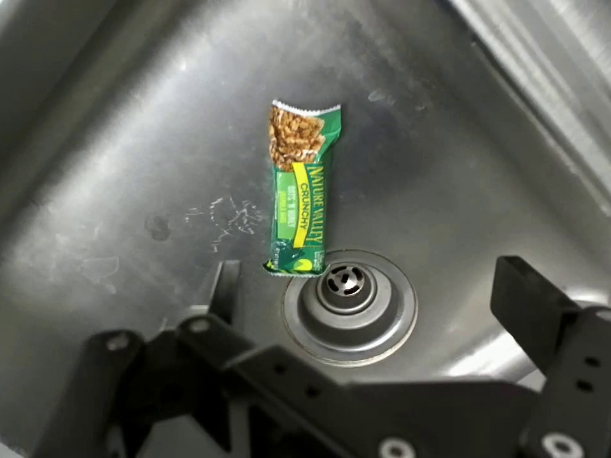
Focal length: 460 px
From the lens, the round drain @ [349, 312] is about 0.419 metres away.
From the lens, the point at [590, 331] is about 0.105 metres away.
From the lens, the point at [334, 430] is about 0.074 metres away.
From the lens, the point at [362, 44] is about 0.312 metres away.
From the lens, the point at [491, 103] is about 0.236 metres away.
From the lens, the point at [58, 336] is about 0.380 metres away.
